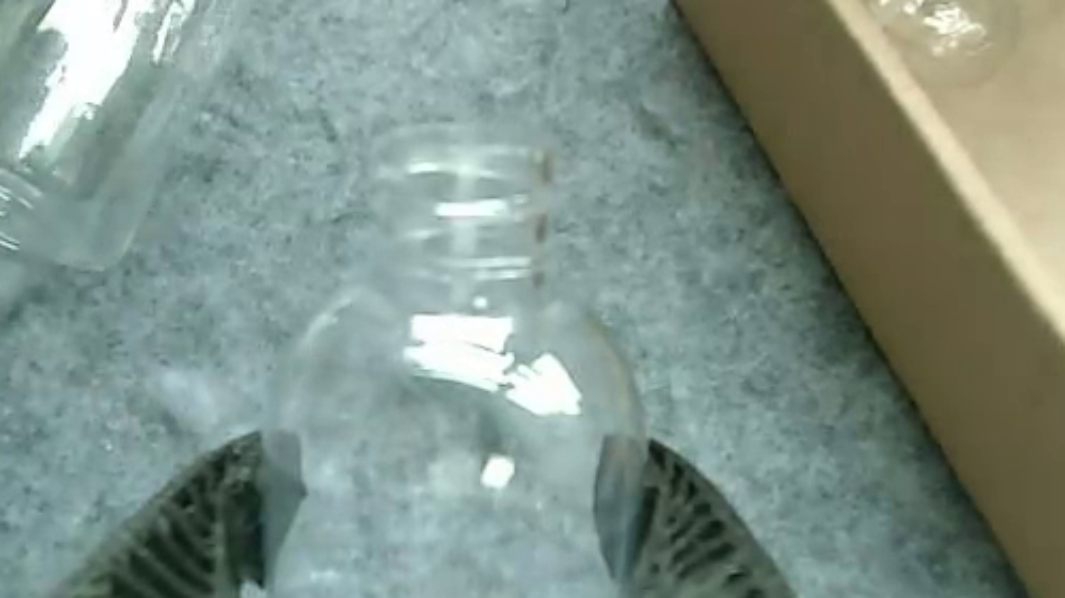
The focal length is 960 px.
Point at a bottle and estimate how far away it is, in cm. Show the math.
Location: (457, 438)
Edge pixels: (267, 454), (643, 454)
Size in pixels = 643 - 267 = 376 px
Actual size ~ 4.3 cm
Distance = focal length * actual size / size in pixels = 960 * 4.3 / 376 = 11.0 cm
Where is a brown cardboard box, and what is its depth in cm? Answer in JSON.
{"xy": [946, 199], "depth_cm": 14.6}
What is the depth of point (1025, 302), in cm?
13.8
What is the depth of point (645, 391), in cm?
17.3
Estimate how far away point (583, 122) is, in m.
0.194
